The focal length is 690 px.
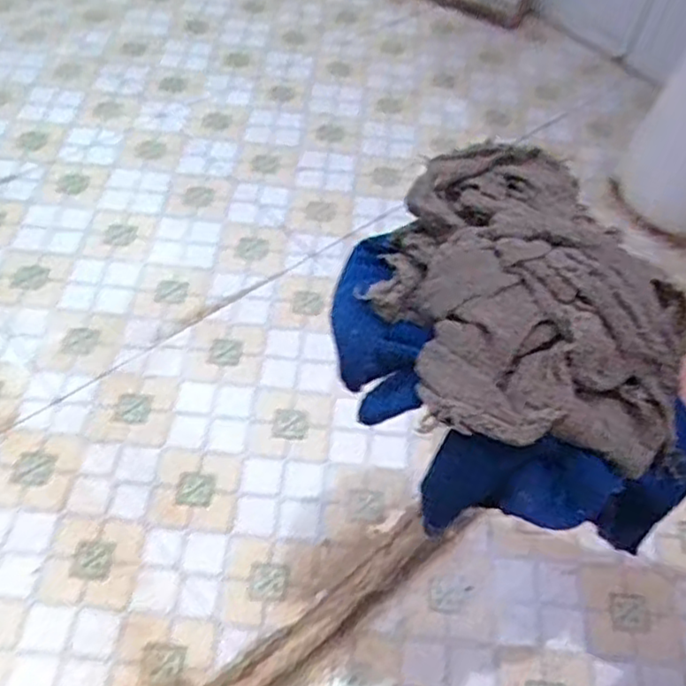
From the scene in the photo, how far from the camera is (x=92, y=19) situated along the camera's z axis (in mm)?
940

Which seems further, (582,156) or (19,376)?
(582,156)

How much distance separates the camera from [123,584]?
517 millimetres

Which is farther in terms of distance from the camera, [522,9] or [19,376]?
[522,9]

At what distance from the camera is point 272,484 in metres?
0.572

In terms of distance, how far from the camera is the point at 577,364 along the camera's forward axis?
279 millimetres

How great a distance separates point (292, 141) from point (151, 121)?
17.5 centimetres

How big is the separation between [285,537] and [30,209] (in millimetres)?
450

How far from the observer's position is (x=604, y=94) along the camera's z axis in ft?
3.092

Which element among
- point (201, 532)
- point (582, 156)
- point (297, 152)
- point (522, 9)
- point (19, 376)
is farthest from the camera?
point (522, 9)

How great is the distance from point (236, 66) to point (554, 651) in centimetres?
76.6

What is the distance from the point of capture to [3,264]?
2.256ft

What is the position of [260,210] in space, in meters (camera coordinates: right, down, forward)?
(-0.090, -0.144, 0.763)

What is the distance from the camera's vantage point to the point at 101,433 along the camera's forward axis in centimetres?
59.1

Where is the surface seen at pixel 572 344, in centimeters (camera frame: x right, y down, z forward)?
(9.1, 0.1, 27.7)

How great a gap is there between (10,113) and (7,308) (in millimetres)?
301

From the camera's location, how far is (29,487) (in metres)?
0.555

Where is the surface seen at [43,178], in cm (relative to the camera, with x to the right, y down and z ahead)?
(-32.9, -18.1, 76.8)

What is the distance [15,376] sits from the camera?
619 mm

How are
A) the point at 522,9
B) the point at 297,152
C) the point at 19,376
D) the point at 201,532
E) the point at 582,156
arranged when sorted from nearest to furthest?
the point at 201,532 → the point at 19,376 → the point at 297,152 → the point at 582,156 → the point at 522,9

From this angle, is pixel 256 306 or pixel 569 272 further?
pixel 256 306

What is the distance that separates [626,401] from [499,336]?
60 mm

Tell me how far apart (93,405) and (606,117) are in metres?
0.771
